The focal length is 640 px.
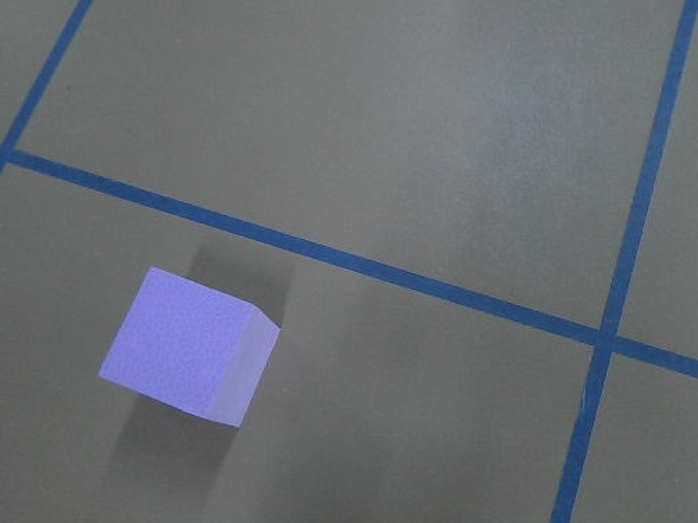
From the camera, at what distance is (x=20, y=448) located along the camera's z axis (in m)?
0.382

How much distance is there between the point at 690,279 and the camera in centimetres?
36.6

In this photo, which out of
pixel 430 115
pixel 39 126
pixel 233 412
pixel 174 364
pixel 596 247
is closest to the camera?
pixel 174 364

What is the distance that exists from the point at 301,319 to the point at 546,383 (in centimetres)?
14.7

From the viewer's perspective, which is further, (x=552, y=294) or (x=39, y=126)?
(x=39, y=126)

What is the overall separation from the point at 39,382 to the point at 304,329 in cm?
16.2

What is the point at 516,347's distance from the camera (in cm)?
36.6

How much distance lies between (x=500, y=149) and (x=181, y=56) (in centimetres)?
22.8

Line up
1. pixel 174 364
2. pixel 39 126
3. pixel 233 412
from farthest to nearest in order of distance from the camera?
1. pixel 39 126
2. pixel 233 412
3. pixel 174 364

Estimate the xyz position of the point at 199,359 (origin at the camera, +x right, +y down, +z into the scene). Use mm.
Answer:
(-74, 49, 323)

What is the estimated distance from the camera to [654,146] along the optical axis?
1.288 ft

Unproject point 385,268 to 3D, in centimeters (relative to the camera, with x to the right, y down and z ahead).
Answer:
(2.2, 0.4, 38.9)

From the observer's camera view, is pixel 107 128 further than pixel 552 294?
Yes

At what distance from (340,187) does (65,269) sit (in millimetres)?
180

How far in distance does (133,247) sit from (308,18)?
19.6cm

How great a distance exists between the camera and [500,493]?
34.4 centimetres

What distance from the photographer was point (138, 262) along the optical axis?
409 mm

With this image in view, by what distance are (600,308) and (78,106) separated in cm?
36.5

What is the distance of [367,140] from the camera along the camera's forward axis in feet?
1.365

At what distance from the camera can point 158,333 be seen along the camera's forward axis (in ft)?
1.081

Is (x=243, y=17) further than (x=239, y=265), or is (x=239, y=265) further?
(x=243, y=17)

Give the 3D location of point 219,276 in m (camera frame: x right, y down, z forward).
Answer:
(-0.079, 0.009, 0.400)

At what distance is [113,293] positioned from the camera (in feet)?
1.327
